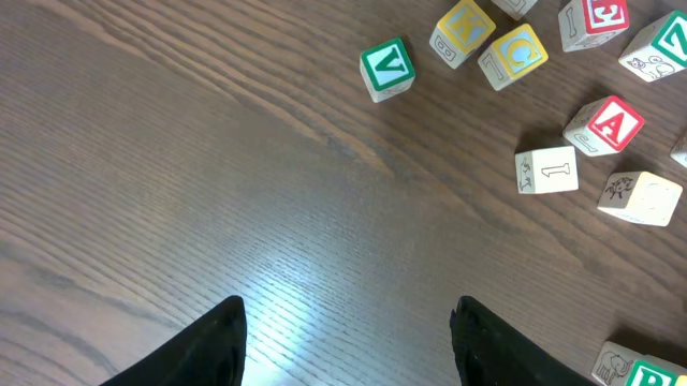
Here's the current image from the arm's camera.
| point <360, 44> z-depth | 0.272 m |
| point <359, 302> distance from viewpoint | 0.273 m |
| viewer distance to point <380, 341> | 0.273 m |
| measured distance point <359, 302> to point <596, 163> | 0.212 m |
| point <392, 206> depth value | 0.272 m |
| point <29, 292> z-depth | 0.284 m |
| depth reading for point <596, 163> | 0.265 m |
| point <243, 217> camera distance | 0.277 m |
